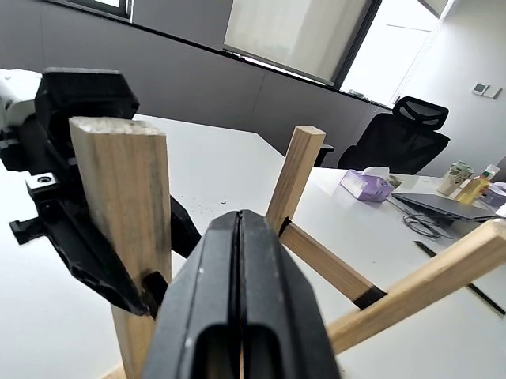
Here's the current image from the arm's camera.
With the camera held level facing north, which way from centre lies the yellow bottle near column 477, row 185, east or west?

east

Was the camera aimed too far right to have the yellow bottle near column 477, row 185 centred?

no

